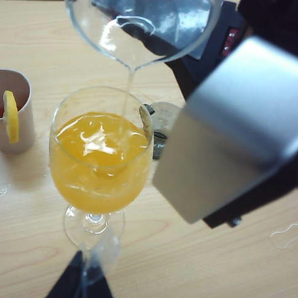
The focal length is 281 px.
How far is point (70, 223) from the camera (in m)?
0.34
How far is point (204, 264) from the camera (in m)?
0.33
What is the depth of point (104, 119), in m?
0.20
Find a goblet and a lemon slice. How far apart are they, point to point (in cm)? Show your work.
Goblet: pixel (100, 156), depth ≈ 18.7 cm
Lemon slice: pixel (11, 114), depth ≈ 27.1 cm
Gap in the image plane ≈ 9.7 cm
Depth gap = 27.1 - 18.7 = 8.4 cm
Straight-line distance = √(gap in the image plane² + depth gap²) = √(9.7² + 8.4²) = 12.8 cm
